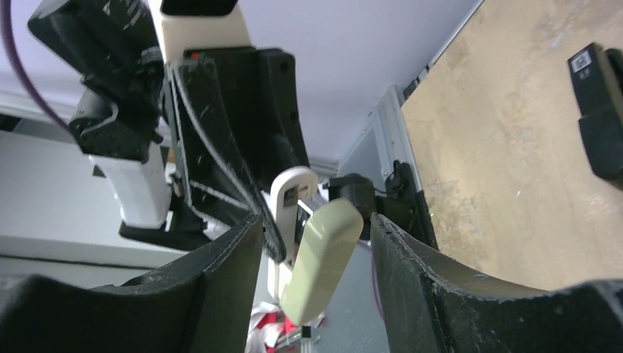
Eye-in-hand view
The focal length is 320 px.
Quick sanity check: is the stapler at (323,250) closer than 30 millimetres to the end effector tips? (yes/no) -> yes
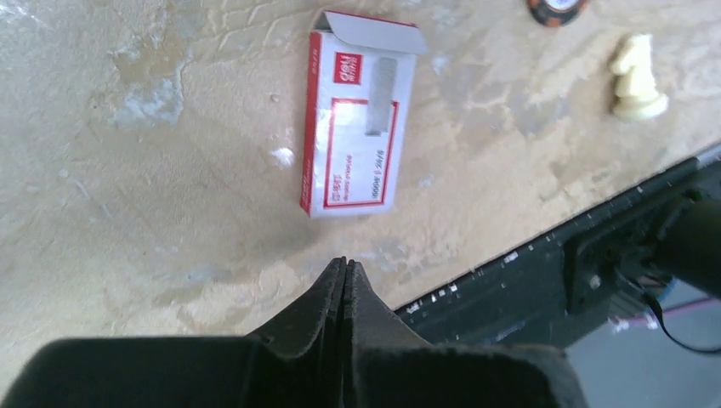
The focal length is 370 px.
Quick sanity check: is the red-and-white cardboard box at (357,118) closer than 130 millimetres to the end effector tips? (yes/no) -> yes
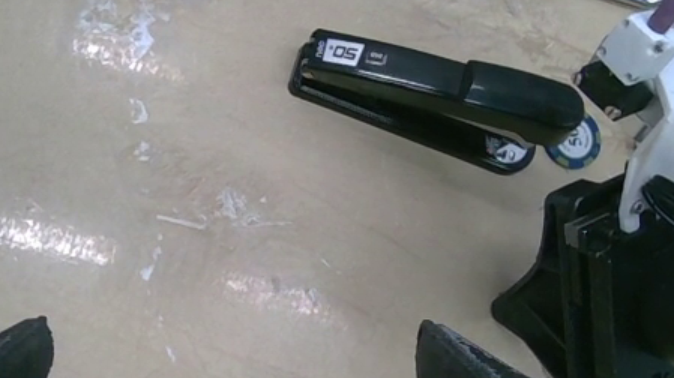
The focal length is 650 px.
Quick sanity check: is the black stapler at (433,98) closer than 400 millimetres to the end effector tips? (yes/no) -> yes
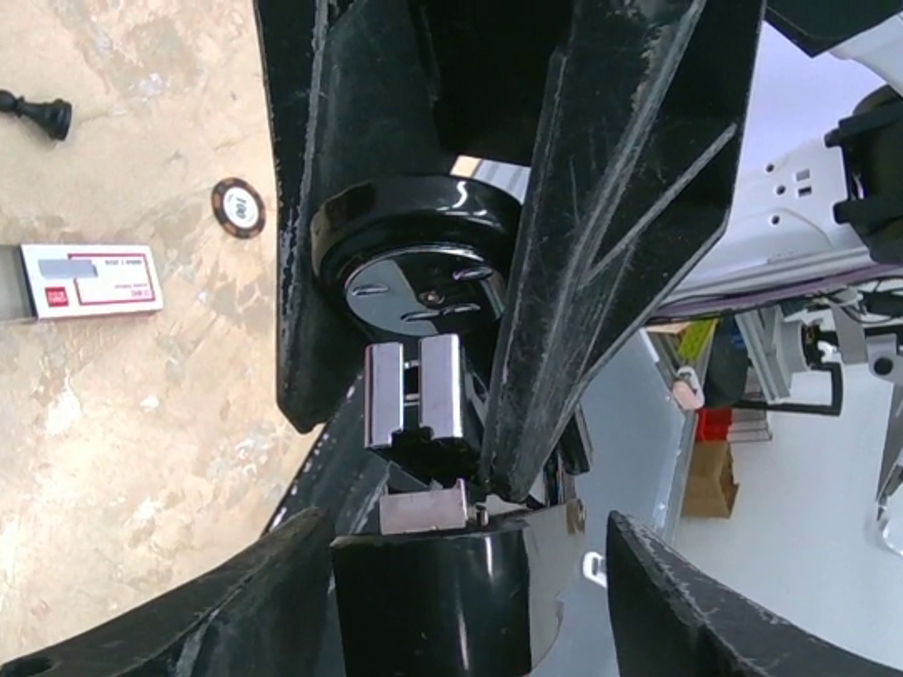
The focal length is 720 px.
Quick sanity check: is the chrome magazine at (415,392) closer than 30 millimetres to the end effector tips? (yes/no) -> no
